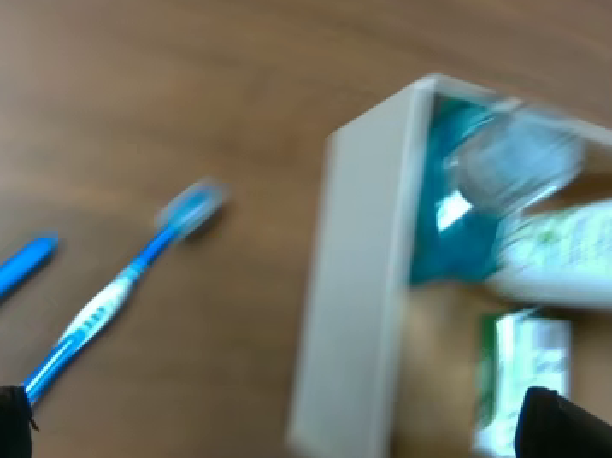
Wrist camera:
How far in front of the end effector tip, along its axis, is the blue-and-white toothbrush at x=192, y=209? Tell me briefly. About 19.5 centimetres, forward only.
what's the side-to-side gap from the fingers to the blue-and-white toothbrush at x=192, y=209
Tell me briefly. Maybe 4.5 centimetres left.
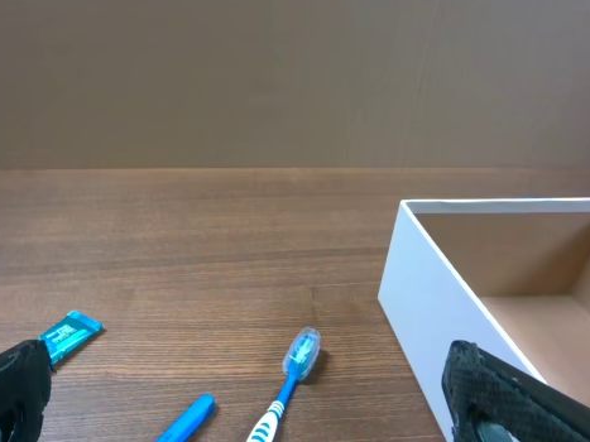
How far in front of the end effector tip, along its axis, is the blue-and-white toothbrush at x=303, y=351? Tell me briefly. About 14.9 centimetres, forward only.
what's the side-to-side gap from the fingers to the blue-and-white toothbrush at x=303, y=351
Tell me briefly. Maybe 3.9 centimetres right.
